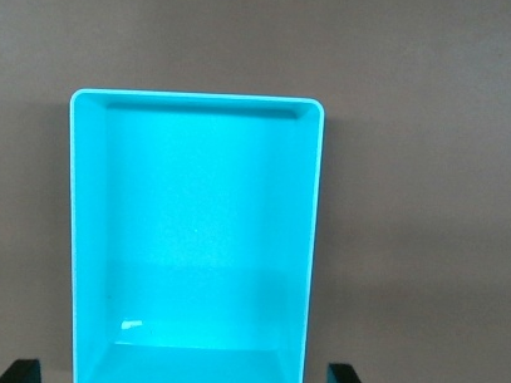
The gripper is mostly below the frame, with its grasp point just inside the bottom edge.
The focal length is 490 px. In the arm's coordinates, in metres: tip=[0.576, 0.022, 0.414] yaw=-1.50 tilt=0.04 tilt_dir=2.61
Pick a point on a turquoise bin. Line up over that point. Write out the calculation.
Turquoise bin: at (193, 185)
Where the gripper would land: (215, 195)
Gap right in the picture ≈ -0.025 m
Gap up in the picture ≈ 0.012 m
Picture right, in the arm's axes = (cos(yaw), sin(yaw)) = (cos(-1.50), sin(-1.50)) = (0.071, -0.997)
Picture up, in the arm's axes = (-sin(yaw), cos(yaw)) = (0.997, 0.071)
Move = gap right × picture right + gap up × picture up = -0.025 × (0.071, -0.997) + 0.012 × (0.997, 0.071) = (0.010, 0.026) m
New position = tip + move = (0.576, 0.022) + (0.010, 0.026) = (0.586, 0.048) m
Length of the move = √(0.010² + 0.026²) = 0.028 m
Already lined up (within 0.02 m)? 0.028 ≥ 0.02, so no
